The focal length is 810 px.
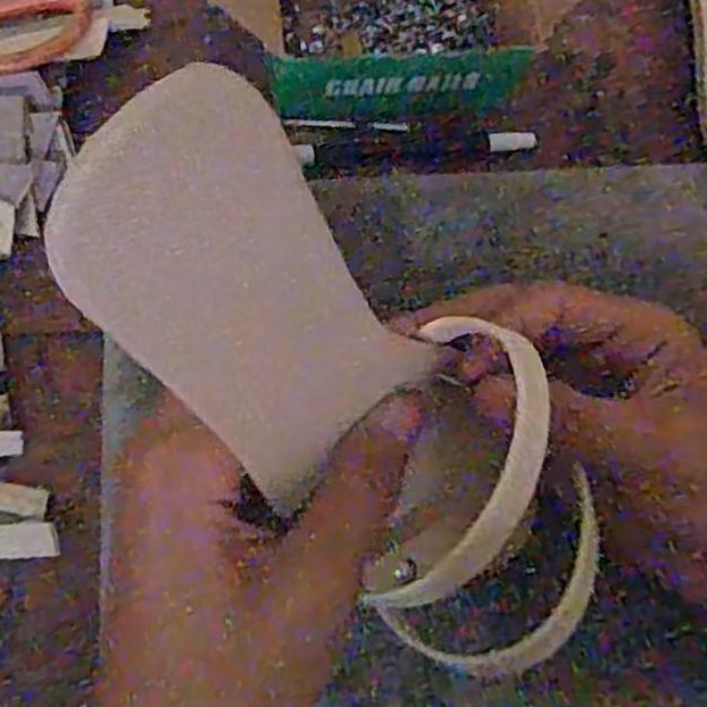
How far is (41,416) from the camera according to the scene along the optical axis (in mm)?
318

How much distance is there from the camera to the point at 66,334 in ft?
1.105

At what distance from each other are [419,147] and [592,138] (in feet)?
0.280

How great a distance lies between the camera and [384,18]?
400 millimetres

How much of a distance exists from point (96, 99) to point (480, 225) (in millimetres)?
192

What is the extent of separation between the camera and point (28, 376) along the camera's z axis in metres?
0.319

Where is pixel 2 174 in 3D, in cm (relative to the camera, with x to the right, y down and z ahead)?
(-16.2, -8.0, 33.9)

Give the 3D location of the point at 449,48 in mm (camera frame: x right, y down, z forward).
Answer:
(46, -154, 403)

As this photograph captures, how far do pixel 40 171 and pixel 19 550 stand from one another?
163 millimetres

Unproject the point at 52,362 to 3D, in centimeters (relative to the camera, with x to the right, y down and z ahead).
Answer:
(-12.9, 0.5, 32.9)

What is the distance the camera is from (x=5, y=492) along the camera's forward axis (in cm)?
30.5

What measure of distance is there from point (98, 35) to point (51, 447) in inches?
7.49

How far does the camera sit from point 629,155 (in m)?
0.405

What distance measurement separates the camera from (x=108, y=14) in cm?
36.2

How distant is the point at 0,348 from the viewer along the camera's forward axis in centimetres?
32.4

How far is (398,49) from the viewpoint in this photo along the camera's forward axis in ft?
1.317
